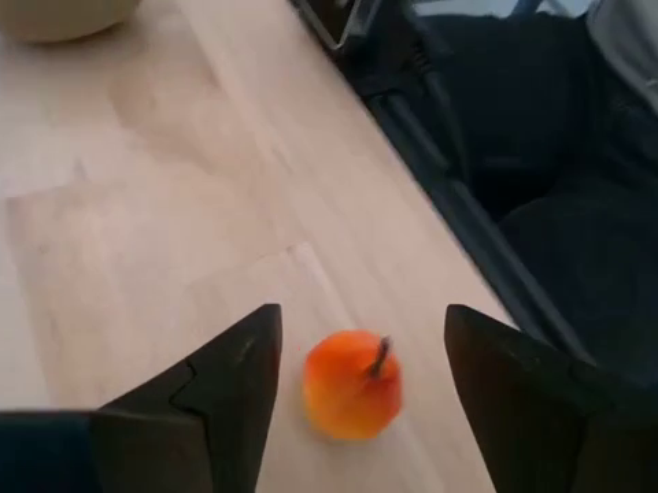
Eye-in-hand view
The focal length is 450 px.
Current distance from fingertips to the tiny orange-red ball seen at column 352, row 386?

~2.0 centimetres.

